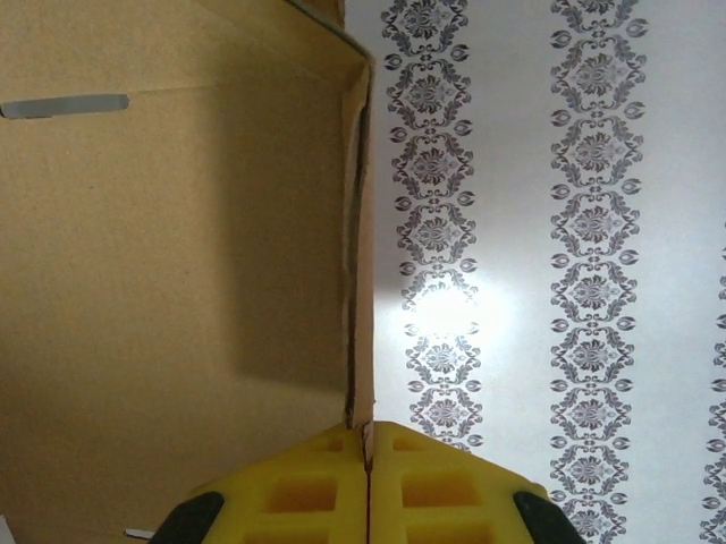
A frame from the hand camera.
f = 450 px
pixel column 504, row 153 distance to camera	377 mm
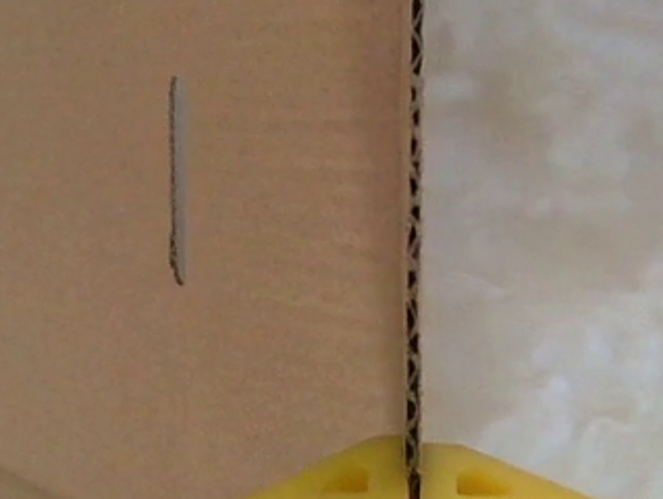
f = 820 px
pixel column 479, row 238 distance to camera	278 mm
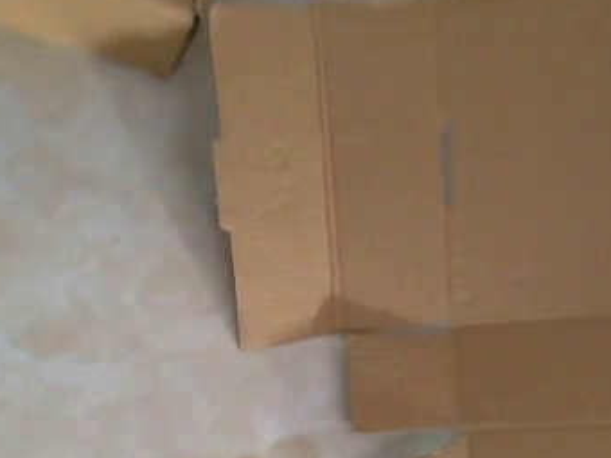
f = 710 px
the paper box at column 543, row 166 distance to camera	321 mm
